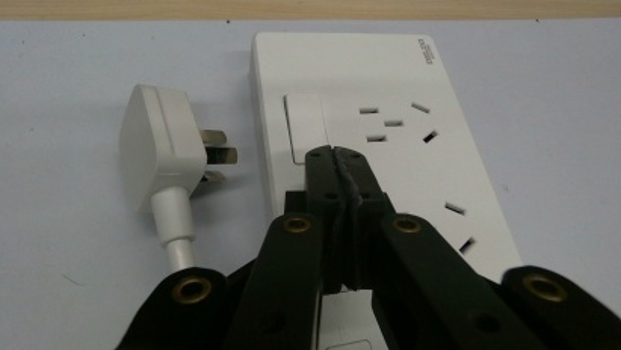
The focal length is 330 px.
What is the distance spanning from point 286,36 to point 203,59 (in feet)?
0.147

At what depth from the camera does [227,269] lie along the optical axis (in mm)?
121

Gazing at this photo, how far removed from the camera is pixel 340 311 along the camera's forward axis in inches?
3.81

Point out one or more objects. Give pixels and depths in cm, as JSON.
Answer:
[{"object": "white plug", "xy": [162, 150], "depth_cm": 9.6}, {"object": "rocker switch", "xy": [305, 127], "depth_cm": 12.2}, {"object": "strip", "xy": [411, 89], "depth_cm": 13.9}]

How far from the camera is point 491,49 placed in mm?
197

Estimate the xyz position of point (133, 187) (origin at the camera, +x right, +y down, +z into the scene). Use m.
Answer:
(-0.060, 0.004, 0.111)

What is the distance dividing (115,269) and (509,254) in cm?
13.9

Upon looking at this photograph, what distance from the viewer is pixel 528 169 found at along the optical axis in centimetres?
16.4

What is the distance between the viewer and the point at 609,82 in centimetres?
20.3

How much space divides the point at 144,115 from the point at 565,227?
18.5cm

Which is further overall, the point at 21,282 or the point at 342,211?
the point at 21,282

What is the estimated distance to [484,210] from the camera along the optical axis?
0.396 feet

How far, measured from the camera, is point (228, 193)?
0.434ft

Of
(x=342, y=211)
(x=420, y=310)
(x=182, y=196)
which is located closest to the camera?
(x=420, y=310)

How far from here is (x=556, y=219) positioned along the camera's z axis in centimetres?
15.5

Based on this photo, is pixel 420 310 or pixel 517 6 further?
pixel 517 6

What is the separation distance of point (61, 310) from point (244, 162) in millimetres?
80

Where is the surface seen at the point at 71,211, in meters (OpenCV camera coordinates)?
(-0.088, 0.014, 0.119)
